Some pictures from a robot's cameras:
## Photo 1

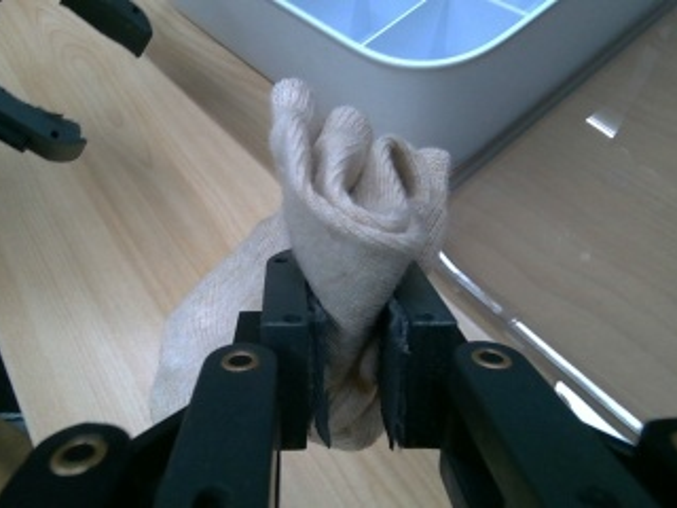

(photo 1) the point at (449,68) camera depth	17.4 cm
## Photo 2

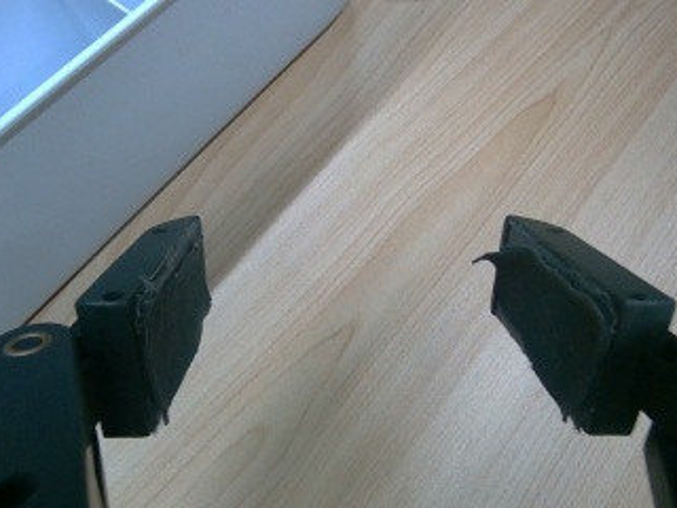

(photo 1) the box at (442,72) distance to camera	17.5 cm
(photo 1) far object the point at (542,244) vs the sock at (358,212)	the point at (542,244)
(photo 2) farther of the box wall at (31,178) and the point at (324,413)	the point at (324,413)
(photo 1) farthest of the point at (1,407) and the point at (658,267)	the point at (1,407)
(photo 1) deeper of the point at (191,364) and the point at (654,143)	the point at (654,143)
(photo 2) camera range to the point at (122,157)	14.6 cm
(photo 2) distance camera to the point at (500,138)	20.4 cm
